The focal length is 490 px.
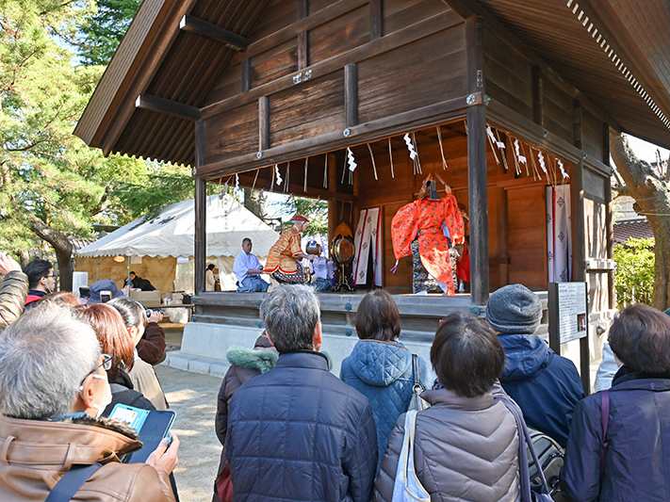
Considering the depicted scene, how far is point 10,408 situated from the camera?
1133 millimetres

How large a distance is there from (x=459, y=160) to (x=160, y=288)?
11982 mm

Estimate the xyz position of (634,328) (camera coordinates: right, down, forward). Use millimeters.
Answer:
(1107, 286, 1832)

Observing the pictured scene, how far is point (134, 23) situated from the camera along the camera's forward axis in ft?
22.6

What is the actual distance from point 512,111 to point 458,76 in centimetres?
75

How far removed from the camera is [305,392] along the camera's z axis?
165 cm

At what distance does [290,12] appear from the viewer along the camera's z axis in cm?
685

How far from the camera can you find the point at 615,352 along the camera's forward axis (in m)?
1.88

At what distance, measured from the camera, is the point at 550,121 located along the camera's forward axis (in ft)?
20.2

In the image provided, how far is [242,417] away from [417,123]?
14.1ft

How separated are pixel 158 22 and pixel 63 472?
6.82m

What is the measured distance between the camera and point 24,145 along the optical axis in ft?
41.6

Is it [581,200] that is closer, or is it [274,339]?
[274,339]

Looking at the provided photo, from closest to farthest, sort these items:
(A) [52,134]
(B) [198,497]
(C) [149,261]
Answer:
(B) [198,497] → (A) [52,134] → (C) [149,261]

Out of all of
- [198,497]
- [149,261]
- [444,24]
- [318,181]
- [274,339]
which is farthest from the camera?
[149,261]

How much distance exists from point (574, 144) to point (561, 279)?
1912 mm

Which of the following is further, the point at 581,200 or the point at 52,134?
the point at 52,134

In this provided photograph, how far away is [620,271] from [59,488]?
11.6 metres

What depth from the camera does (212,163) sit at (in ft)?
25.1

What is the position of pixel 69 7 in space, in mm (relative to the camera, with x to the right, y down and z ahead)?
(-7395, -6792, 13655)

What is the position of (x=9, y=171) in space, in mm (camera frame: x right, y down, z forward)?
(-8254, -2010, 12444)

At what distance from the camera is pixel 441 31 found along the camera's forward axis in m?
5.21

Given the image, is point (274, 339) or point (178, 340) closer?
point (274, 339)
